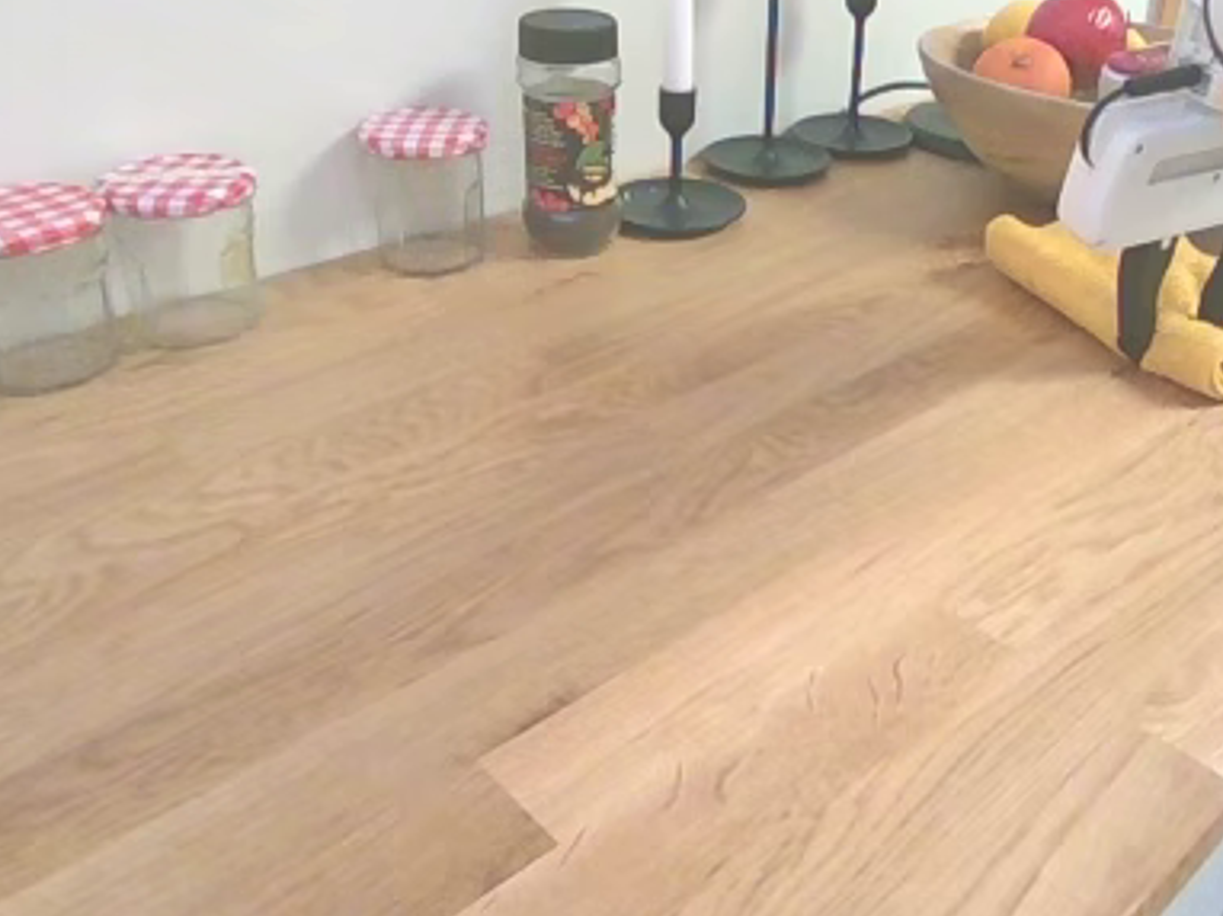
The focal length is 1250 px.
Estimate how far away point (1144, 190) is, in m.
0.653
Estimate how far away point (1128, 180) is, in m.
0.643
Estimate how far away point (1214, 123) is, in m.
0.648
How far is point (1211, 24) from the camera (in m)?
0.521
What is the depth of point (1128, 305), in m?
0.727
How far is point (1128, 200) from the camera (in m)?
0.651
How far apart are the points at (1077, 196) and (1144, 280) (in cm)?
7.9
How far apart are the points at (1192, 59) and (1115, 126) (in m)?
0.053
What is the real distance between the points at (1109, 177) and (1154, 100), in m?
0.046
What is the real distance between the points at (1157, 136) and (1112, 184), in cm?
3.2
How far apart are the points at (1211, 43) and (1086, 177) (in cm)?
13.7
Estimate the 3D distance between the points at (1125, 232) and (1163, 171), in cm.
3.7
